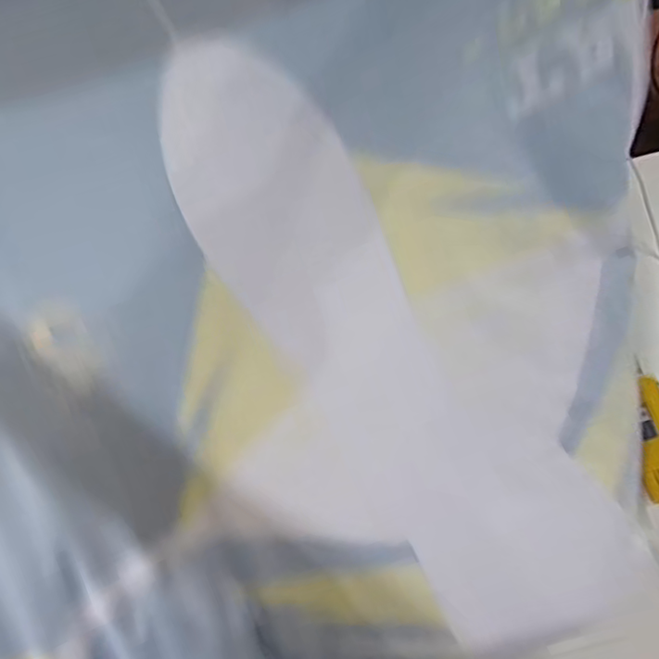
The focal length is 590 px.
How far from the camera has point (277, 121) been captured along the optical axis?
1.507 feet

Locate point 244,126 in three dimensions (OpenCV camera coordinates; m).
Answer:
(-0.064, -0.143, 0.452)

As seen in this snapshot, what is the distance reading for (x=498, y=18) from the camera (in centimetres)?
47.5

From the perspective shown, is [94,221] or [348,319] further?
[348,319]

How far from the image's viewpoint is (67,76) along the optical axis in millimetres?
390

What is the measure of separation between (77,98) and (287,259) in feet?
0.620

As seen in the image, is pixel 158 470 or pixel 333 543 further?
pixel 333 543

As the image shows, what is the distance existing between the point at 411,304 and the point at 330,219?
0.102 metres

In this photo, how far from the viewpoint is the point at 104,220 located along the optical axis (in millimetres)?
433

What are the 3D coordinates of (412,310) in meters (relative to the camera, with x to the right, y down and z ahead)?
(0.070, -0.013, 0.532)

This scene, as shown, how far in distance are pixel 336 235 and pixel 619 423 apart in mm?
324

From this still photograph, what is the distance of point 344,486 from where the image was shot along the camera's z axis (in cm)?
54.3

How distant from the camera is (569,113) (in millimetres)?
505

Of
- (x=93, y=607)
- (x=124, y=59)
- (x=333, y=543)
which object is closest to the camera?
(x=124, y=59)

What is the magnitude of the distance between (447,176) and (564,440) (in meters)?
0.263

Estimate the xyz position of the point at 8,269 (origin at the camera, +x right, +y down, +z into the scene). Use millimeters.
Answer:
(-231, -43, 415)

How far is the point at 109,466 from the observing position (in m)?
0.464

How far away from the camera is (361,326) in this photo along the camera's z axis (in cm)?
52.8

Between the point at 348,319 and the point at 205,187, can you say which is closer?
the point at 205,187

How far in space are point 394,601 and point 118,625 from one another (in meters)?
0.259

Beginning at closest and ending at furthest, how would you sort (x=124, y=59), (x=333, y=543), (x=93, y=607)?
(x=124, y=59) < (x=93, y=607) < (x=333, y=543)

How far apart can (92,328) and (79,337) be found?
0.012 meters

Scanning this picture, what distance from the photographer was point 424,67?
47.6 centimetres
